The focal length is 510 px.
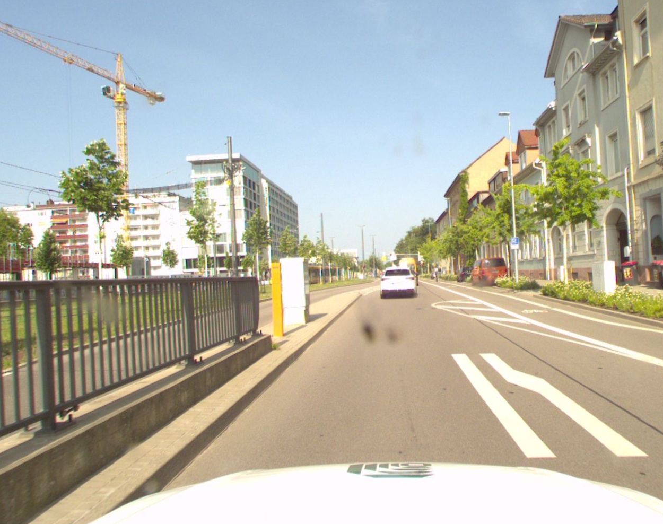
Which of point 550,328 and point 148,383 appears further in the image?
point 550,328

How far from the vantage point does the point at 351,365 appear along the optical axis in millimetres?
8406

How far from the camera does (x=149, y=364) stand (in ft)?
16.9

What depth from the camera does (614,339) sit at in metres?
10.2

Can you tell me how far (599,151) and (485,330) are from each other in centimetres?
1847

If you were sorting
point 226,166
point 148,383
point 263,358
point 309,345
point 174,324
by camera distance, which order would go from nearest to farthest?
point 148,383 < point 174,324 < point 263,358 < point 309,345 < point 226,166

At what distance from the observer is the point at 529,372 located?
7357 mm

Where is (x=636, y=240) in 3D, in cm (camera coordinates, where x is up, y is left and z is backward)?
(94, -1372, -2180)

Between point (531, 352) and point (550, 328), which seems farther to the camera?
point (550, 328)

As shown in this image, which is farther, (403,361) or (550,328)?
(550,328)

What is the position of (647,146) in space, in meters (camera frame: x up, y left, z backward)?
(4.90, -13.64, -20.93)

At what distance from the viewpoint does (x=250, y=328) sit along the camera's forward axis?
8.70 metres

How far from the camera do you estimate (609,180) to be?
24497mm

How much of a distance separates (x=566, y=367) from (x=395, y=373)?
271 centimetres

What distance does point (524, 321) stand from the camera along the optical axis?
44.9 feet

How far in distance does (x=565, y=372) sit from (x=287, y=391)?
4040 millimetres

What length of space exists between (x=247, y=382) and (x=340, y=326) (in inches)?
300

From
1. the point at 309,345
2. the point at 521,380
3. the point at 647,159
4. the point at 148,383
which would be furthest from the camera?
the point at 647,159

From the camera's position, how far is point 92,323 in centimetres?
424

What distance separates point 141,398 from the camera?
15.2 feet

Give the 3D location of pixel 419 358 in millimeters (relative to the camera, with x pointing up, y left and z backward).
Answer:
(-1657, -1561, -8789)

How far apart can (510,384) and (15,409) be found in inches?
217

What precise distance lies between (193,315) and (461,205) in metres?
70.3
